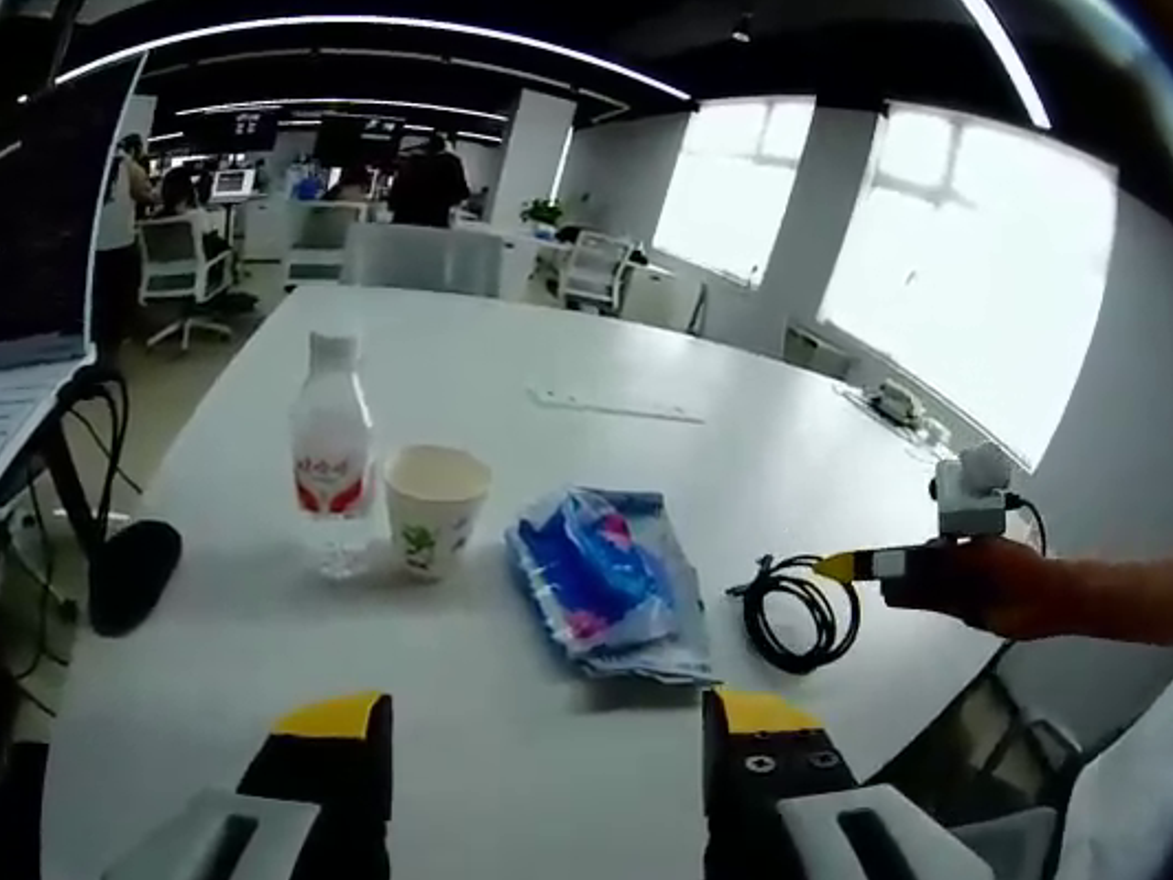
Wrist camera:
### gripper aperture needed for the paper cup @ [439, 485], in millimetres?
The paper cup @ [439, 485]: about 59 mm.

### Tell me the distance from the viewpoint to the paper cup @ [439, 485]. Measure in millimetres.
It's 320 mm away.

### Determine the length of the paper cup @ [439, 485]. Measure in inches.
Probably 3.6 in.

